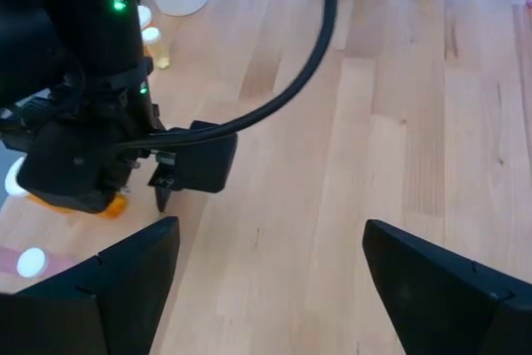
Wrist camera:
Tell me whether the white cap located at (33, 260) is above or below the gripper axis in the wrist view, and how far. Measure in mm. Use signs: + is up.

-115

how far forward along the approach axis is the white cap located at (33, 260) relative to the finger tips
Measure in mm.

153

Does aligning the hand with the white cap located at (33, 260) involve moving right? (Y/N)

N.

